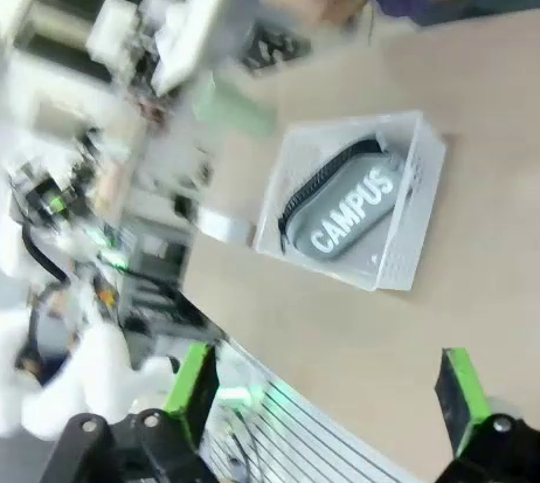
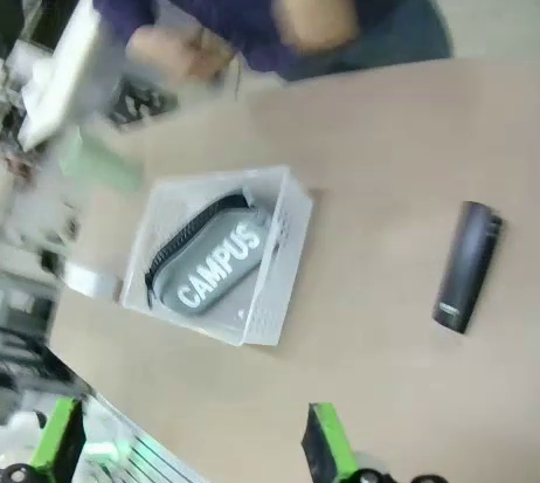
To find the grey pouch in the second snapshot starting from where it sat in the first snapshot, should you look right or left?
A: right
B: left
B: left
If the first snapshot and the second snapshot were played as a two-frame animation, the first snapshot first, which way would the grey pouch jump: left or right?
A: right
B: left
B: left
